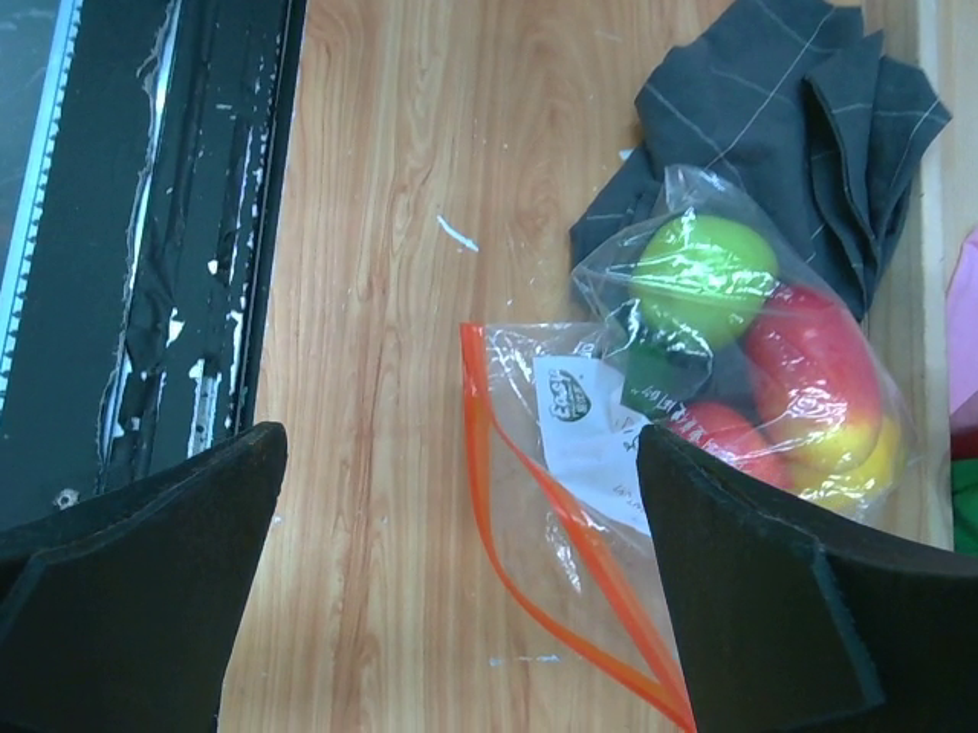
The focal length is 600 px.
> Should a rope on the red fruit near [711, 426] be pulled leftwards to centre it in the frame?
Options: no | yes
yes
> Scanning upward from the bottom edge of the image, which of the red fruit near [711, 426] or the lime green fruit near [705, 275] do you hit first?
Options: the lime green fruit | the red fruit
the red fruit
